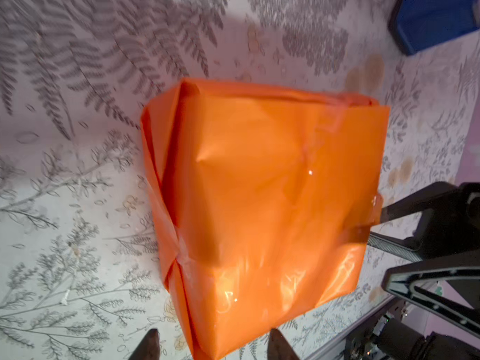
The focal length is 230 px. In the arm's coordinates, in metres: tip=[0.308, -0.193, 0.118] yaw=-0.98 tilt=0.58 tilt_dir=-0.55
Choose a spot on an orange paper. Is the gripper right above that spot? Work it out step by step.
Orange paper: pixel (263, 159)
Where the gripper would land: (149, 247)
Gap right in the picture ≈ 0.036 m
Gap up in the picture ≈ 0.065 m
Picture right, in the arm's axes = (cos(yaw), sin(yaw)) = (cos(-0.98), sin(-0.98)) = (0.557, -0.830)
Picture up, in the arm's axes = (-sin(yaw), cos(yaw)) = (0.830, 0.557)
Move = gap right × picture right + gap up × picture up = 0.036 × (0.557, -0.830) + 0.065 × (0.830, 0.557) = (0.074, 0.006) m
Target = tip + move = (0.308, -0.193) + (0.074, 0.006) = (0.382, -0.187) m
Distance to move = √(0.074² + 0.006²) = 0.074 m
Lined up (within 0.02 m)? 0.074 ≥ 0.02, so no
